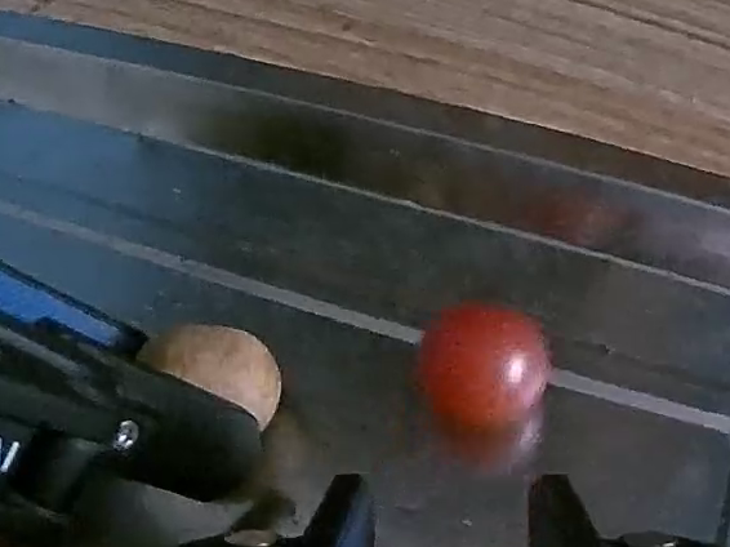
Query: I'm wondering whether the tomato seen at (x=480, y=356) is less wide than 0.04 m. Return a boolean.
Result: true
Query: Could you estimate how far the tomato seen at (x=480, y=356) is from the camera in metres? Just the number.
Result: 0.186
